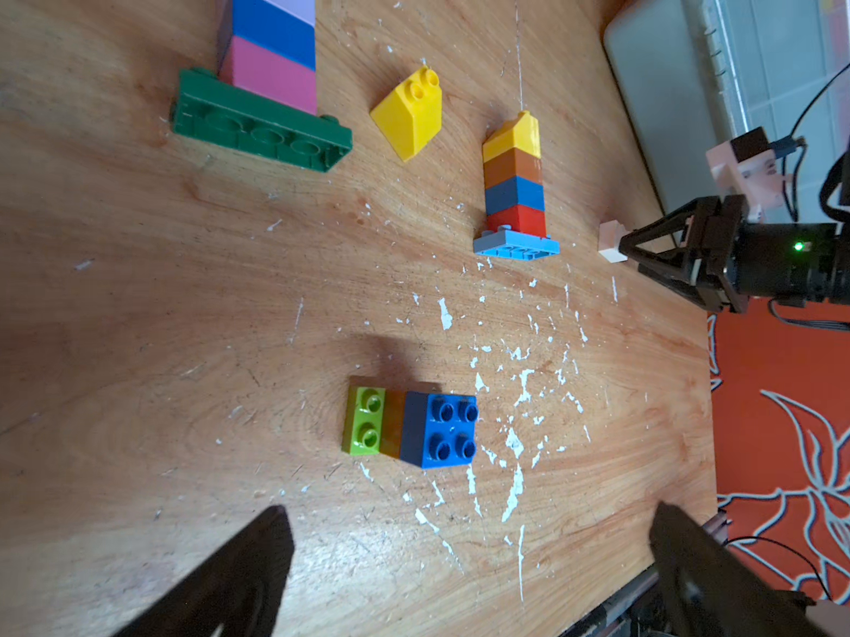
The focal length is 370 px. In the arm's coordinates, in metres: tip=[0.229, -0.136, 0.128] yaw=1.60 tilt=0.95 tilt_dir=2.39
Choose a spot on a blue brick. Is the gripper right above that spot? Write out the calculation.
Blue brick: pixel (438, 442)
Spot straight below the gripper: (303, 454)
Gap right in the picture ≈ 0.040 m
Gap up in the picture ≈ 0.007 m
Picture right, in the arm's axes = (cos(yaw), sin(yaw)) = (cos(1.60), sin(1.60)) = (-0.029, 1.000)
Picture up, in the arm's axes = (-sin(yaw), cos(yaw)) = (-1.000, -0.029)
Move = gap right × picture right + gap up × picture up = 0.040 × (-0.029, 1.000) + 0.007 × (-1.000, -0.029) = (-0.008, 0.040) m
Goal = tip + move = (0.229, -0.136) + (-0.008, 0.040) = (0.221, -0.096) m
Length of the move = √((-0.008)² + 0.040²) = 0.041 m
Lined up (within 0.02 m)? 0.041 ≥ 0.02, so no
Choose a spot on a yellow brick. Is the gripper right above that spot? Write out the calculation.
Yellow brick: pixel (406, 116)
Spot straight below the gripper: (303, 454)
Gap right in the picture ≈ 0.035 m
Gap up in the picture ≈ 0.168 m
Picture right, in the arm's axes = (cos(yaw), sin(yaw)) = (cos(1.60), sin(1.60)) = (-0.029, 1.000)
Picture up, in the arm's axes = (-sin(yaw), cos(yaw)) = (-1.000, -0.029)
Move = gap right × picture right + gap up × picture up = 0.035 × (-0.029, 1.000) + 0.168 × (-1.000, -0.029) = (-0.169, 0.030) m
Goal = tip + move = (0.229, -0.136) + (-0.169, 0.030) = (0.060, -0.106) m
Length of the move = √((-0.169)² + 0.030²) = 0.172 m
Lined up (within 0.02 m)? 0.172 ≥ 0.02, so no
